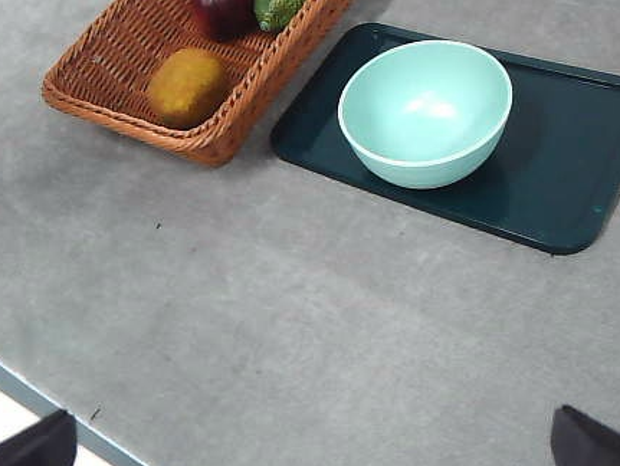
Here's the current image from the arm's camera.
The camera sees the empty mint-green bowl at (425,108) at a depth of 51.2 cm.
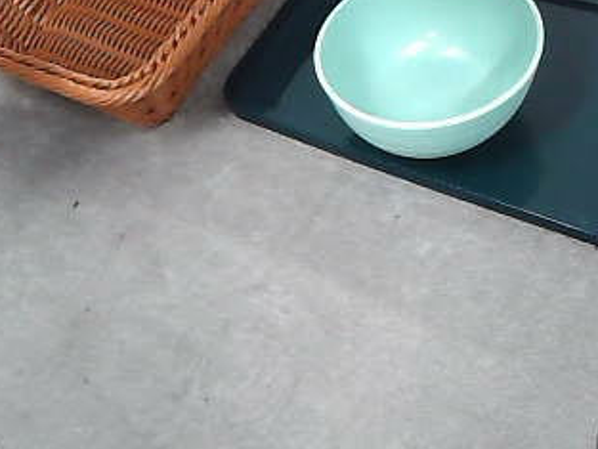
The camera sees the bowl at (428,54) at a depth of 51.2 cm.
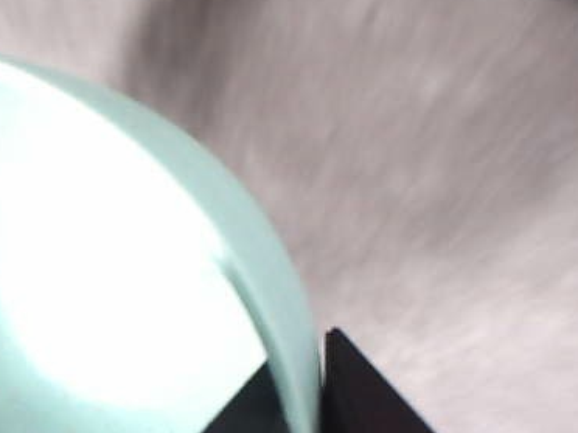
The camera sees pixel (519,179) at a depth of 18.4 cm.
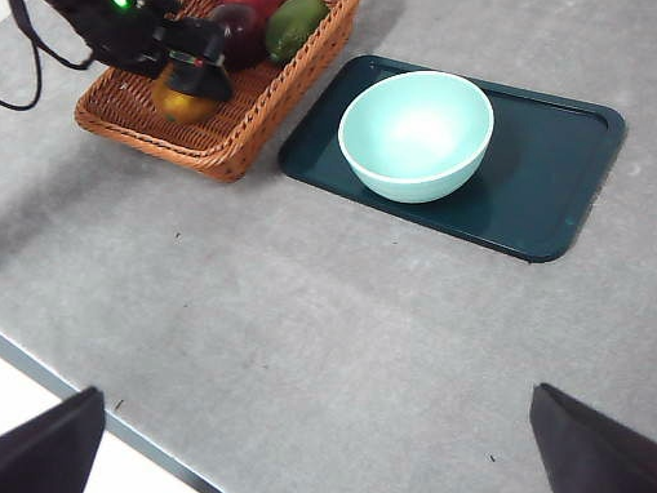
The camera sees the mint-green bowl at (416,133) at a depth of 51.2 cm.
